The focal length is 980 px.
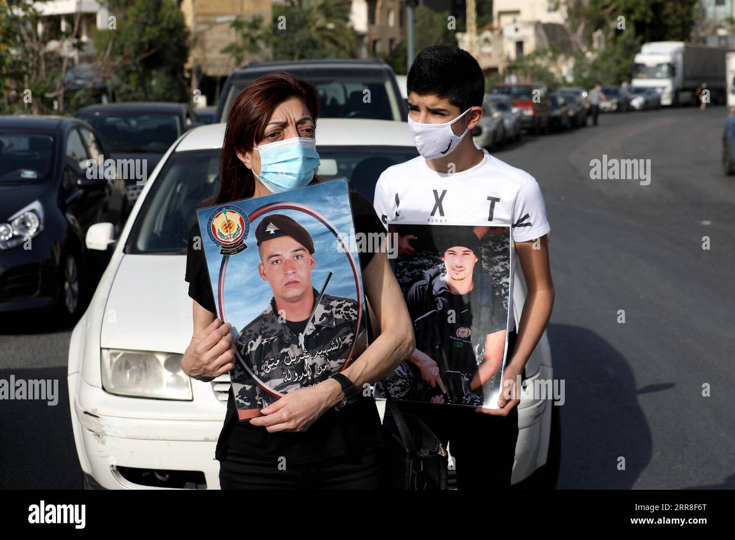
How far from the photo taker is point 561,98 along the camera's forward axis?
4084 centimetres

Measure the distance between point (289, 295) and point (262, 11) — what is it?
5866cm

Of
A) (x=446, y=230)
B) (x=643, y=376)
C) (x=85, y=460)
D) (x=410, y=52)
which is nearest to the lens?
(x=446, y=230)

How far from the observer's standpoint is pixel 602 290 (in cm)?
946

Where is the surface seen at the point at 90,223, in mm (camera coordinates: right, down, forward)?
(-2555, -425, 9062)

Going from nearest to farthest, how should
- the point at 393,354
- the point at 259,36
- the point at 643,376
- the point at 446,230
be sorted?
the point at 393,354, the point at 446,230, the point at 643,376, the point at 259,36

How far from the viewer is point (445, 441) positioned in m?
2.99

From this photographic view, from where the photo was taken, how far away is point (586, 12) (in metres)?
73.3

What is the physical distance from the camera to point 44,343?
7551 mm

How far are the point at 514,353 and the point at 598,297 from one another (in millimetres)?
6450

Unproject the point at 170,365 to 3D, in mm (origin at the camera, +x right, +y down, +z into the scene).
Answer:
(-815, 394, 4059)

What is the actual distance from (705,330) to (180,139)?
4.44 m

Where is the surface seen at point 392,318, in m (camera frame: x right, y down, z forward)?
(0.06, 0.12, 2.39)

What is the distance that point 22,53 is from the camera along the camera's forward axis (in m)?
19.4

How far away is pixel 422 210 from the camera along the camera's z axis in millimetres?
2883

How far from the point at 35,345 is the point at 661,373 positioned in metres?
4.59

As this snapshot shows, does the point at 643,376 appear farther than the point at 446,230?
Yes

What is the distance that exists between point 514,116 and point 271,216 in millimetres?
30238

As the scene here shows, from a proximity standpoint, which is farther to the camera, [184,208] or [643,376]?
[643,376]

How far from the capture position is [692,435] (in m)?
5.45

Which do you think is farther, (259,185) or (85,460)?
(85,460)

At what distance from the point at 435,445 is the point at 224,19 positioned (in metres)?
54.4

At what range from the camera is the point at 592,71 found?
66.7 meters
